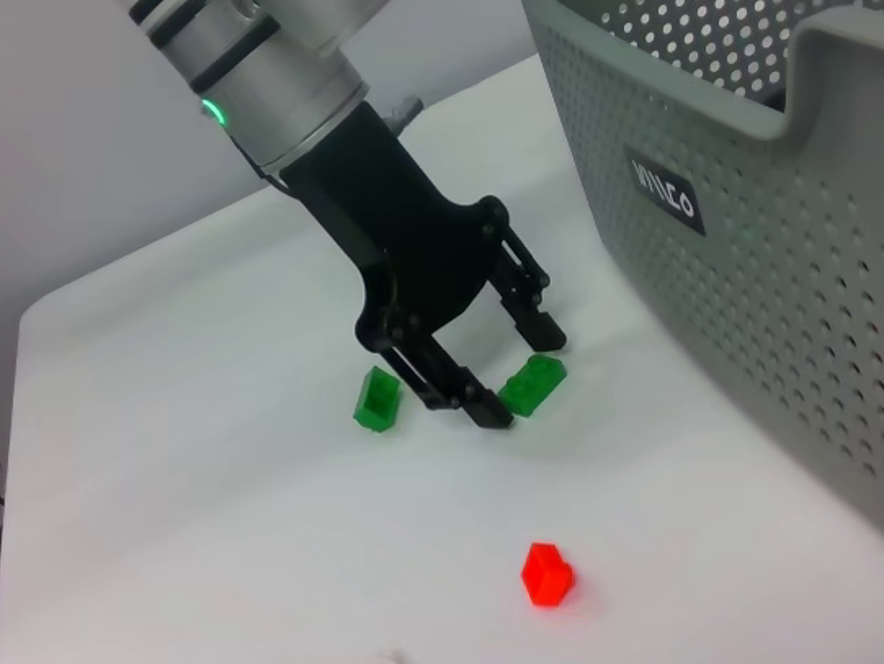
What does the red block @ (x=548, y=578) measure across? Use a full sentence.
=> Width-wise, the red block @ (x=548, y=578) comes in at 1.9 centimetres.
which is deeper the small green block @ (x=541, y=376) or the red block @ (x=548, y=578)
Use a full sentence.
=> For the small green block @ (x=541, y=376) versus the red block @ (x=548, y=578), the deeper object is the small green block.
